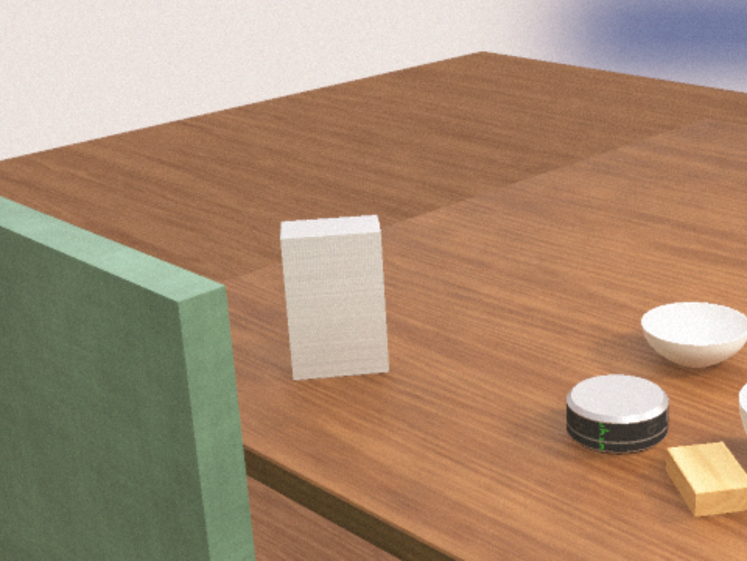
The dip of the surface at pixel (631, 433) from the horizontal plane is 90°.
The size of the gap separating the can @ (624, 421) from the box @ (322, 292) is 19.6 centimetres.
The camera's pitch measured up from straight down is 69°.
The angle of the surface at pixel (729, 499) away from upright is 0°.
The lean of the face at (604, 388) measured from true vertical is 90°.
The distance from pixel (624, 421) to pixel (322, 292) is 30.9 centimetres.
